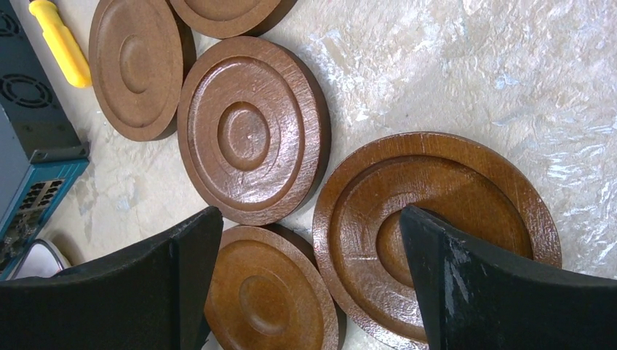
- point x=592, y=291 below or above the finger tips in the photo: Below.
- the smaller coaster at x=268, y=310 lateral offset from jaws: Left 28 millimetres.
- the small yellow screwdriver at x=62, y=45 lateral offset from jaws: Left 205 millimetres.
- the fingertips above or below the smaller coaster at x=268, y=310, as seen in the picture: Above.
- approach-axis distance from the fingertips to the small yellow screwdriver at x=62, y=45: 165 millimetres.
